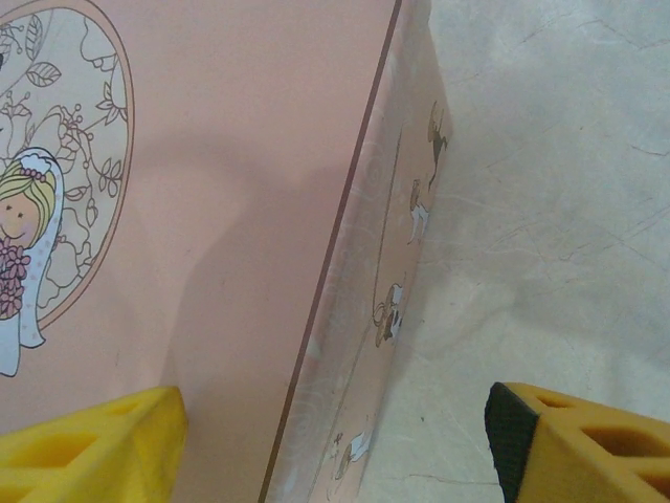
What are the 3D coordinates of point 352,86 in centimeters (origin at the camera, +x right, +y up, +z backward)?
(0.5, 3.7, -9.2)

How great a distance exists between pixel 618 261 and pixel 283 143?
0.396 feet

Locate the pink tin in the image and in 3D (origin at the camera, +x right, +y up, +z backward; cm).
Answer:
[208, 242], at (-2.9, 0.2, -9.9)

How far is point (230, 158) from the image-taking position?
100 mm

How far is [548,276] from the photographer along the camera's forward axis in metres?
0.147

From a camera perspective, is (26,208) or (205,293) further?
(26,208)

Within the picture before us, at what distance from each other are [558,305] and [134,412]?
0.446 feet

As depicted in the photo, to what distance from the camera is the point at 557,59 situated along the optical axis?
0.155m

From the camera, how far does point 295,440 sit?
8.4cm

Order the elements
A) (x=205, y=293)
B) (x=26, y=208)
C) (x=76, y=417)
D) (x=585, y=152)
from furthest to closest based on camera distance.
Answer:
(x=585, y=152), (x=26, y=208), (x=205, y=293), (x=76, y=417)

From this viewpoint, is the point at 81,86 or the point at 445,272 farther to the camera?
the point at 445,272

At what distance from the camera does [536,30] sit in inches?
6.25

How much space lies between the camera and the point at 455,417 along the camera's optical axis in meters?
0.152

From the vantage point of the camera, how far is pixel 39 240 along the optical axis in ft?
0.380

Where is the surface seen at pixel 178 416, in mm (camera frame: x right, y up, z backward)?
(-34, -37, -92)

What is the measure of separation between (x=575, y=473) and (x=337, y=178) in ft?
0.220

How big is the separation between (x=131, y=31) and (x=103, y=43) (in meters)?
0.010

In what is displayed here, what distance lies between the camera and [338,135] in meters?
0.091
